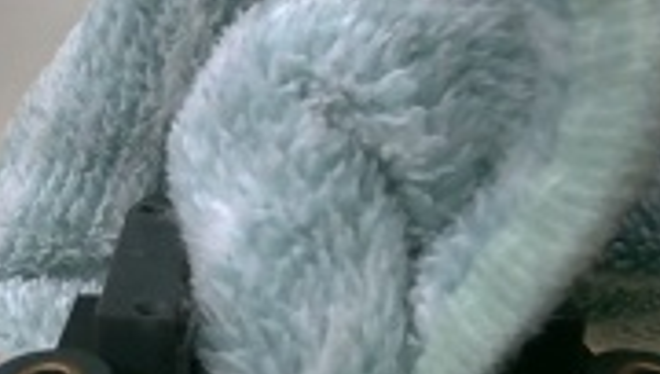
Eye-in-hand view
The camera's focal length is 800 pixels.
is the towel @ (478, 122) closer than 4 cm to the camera Nope.
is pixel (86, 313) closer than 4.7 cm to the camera Nope.
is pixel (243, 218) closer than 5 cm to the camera Nope.
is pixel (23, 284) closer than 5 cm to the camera Nope.
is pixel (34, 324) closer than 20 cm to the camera Yep.
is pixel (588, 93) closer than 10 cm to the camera Yep.
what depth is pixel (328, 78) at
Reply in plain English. Close to 7.6 cm.
